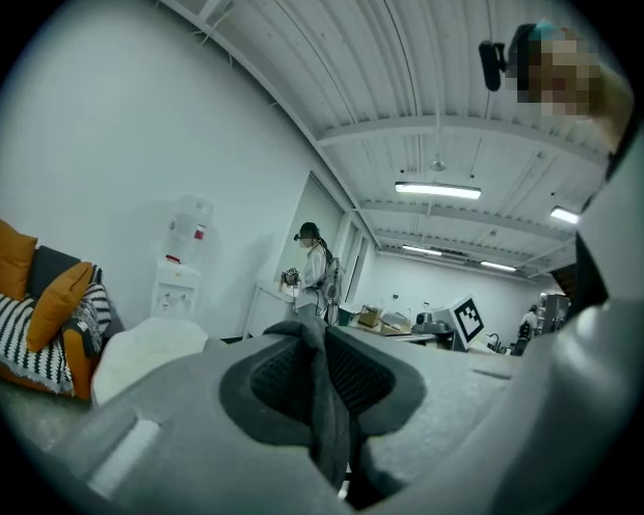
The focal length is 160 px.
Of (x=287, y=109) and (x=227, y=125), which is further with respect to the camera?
(x=287, y=109)

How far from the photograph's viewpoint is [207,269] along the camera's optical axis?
1213 millimetres

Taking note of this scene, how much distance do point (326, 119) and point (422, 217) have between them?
2841 millimetres

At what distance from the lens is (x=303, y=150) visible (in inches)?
75.72

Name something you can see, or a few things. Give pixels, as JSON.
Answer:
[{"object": "beanbag", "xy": [142, 349]}]

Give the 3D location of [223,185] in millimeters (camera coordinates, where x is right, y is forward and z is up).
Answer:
(-884, 1198, 650)

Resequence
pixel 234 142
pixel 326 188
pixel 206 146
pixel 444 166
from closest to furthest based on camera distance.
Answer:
pixel 206 146 < pixel 234 142 < pixel 444 166 < pixel 326 188

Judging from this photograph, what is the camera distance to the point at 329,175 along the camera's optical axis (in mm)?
2556

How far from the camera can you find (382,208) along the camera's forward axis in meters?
3.171

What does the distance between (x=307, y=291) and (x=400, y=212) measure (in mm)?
2620

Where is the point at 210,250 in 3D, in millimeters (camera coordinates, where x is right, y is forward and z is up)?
(-988, 1214, 56)

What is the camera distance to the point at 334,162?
2.266m

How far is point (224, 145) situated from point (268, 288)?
4.826 ft

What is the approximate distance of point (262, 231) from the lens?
166.3 centimetres

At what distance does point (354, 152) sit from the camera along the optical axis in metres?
2.057

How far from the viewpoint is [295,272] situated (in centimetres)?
151.2

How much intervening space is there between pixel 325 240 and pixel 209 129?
2.527m

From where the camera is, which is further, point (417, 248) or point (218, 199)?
point (417, 248)
